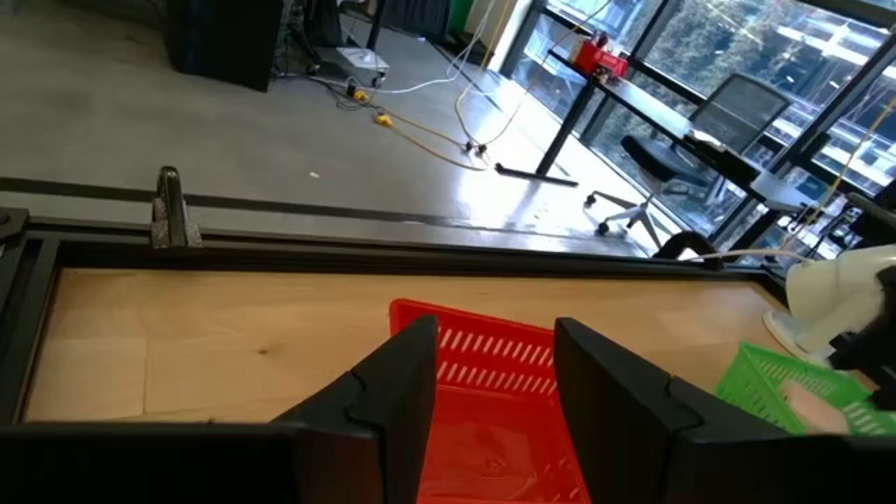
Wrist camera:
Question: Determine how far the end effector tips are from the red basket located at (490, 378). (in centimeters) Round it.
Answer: Approx. 20 centimeters

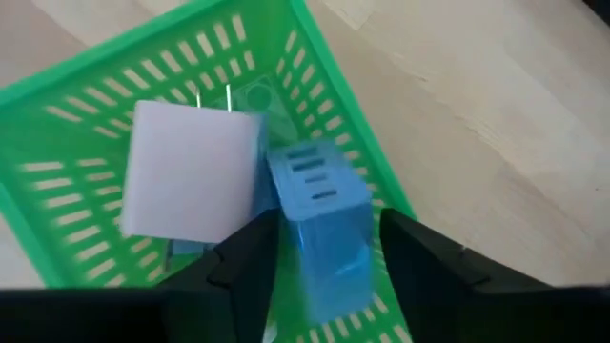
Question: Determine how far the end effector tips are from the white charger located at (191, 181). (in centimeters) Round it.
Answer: Approx. 5 centimeters

